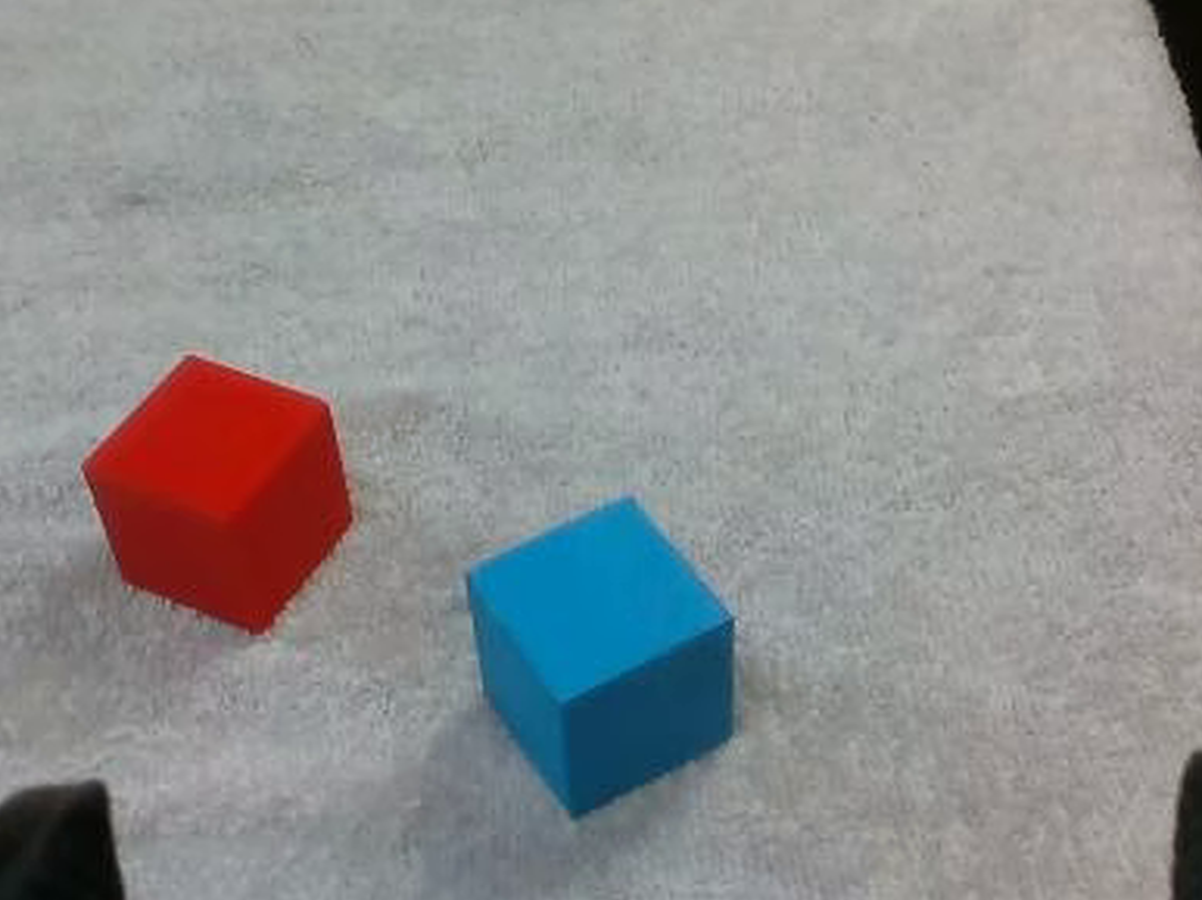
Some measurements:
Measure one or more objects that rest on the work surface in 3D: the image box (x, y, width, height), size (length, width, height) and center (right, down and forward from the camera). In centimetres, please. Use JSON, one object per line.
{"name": "blue cube", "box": [467, 498, 265, 318], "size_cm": [4.0, 3.9, 3.9], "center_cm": [-0.1, 4.3, 37.1]}
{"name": "red cube", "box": [84, 355, 268, 277], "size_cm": [4.3, 4.2, 3.2], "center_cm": [-8.2, 1.2, 41.0]}

